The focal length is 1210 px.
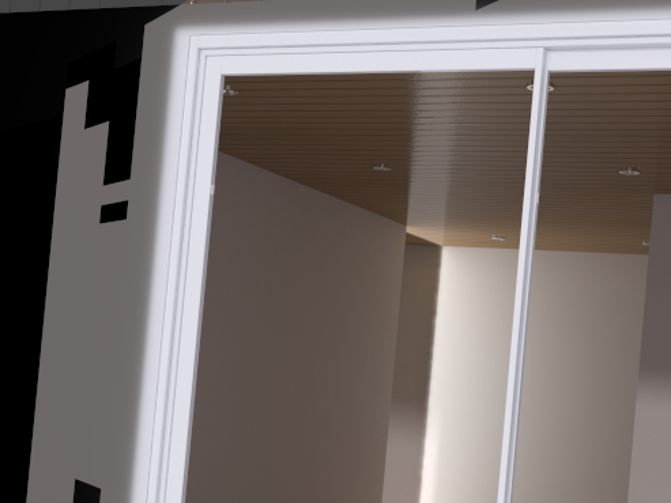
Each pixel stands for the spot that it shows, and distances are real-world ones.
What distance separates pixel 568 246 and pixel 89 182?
6.10 metres

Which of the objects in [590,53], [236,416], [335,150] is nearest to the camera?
[590,53]

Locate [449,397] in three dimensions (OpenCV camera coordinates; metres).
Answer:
(0.96, 1.23, 10.09)

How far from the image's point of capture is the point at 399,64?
143 inches

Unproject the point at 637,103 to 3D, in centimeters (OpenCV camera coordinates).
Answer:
(116, -57, 467)

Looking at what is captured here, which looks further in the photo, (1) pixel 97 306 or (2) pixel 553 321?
(2) pixel 553 321

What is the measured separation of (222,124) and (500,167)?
4.86 feet

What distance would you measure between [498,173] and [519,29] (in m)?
3.06

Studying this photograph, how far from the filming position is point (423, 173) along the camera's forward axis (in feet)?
22.0

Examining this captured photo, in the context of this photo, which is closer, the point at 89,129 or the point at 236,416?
the point at 89,129

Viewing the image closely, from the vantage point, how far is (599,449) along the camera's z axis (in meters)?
9.51

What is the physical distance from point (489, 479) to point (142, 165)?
6.58 meters

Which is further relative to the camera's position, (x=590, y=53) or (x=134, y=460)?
(x=134, y=460)

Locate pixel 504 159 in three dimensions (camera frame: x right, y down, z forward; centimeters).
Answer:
(85, -46, 608)

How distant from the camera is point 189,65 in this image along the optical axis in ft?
12.8

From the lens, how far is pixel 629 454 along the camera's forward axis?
9405 millimetres

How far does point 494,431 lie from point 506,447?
263 inches

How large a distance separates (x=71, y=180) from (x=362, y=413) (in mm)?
4830

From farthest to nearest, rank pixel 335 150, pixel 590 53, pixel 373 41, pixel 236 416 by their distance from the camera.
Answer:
pixel 236 416 → pixel 335 150 → pixel 373 41 → pixel 590 53

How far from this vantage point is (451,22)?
3.54 m

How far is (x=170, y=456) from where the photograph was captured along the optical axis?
3791 mm

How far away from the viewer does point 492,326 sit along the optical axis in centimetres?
1001

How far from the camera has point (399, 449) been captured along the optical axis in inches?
402
